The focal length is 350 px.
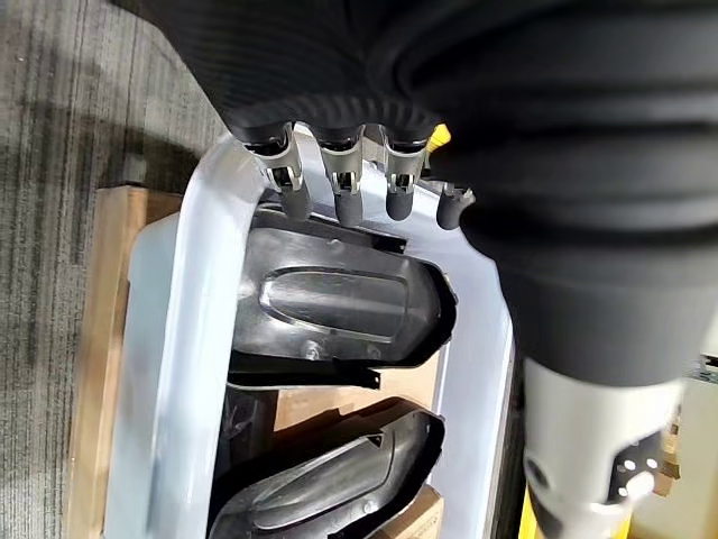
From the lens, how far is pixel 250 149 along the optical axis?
12.0 cm

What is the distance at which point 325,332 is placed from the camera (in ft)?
1.066

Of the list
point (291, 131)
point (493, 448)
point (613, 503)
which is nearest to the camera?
point (613, 503)

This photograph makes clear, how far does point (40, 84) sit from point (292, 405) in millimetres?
541

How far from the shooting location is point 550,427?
2.70 inches

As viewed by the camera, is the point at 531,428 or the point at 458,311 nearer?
the point at 531,428

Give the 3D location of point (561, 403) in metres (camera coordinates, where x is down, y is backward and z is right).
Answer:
(0.021, -0.065, 0.036)

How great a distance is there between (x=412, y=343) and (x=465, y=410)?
129 mm

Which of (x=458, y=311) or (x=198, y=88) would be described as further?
(x=198, y=88)

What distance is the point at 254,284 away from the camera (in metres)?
0.279

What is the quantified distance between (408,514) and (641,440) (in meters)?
0.383

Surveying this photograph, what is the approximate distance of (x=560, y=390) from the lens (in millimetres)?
64

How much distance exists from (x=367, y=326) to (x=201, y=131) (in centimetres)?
48.2

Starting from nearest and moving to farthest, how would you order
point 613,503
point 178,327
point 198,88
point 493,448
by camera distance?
point 613,503, point 178,327, point 493,448, point 198,88

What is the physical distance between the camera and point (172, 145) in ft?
1.877

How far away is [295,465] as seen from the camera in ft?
0.911

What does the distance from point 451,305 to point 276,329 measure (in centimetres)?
22.0

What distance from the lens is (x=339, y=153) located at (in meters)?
0.139

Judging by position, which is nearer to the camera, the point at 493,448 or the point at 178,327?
the point at 178,327

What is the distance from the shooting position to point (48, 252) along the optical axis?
1.591 ft

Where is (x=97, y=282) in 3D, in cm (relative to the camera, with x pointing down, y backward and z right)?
(-1.0, -46.8, -35.8)

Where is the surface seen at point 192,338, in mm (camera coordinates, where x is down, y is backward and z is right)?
(23, -165, -82)

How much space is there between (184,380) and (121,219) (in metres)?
0.330
